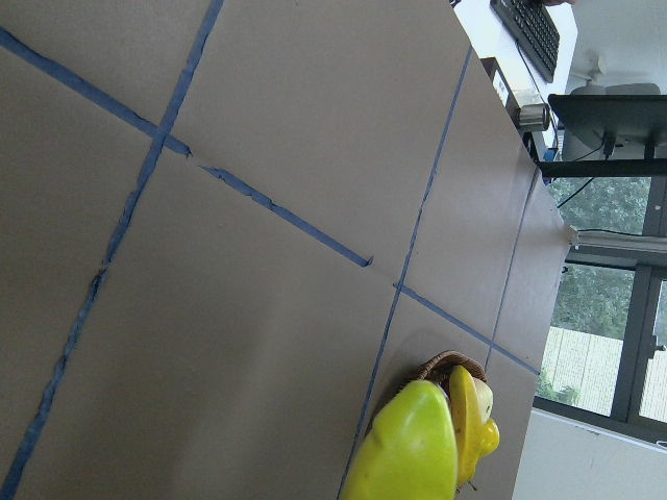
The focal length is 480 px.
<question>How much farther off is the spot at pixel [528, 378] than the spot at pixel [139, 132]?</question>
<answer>84.0 centimeters</answer>
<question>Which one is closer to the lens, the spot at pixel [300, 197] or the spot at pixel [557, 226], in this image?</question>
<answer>the spot at pixel [300, 197]</answer>
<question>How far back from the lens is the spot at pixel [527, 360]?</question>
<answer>117.6 centimeters</answer>
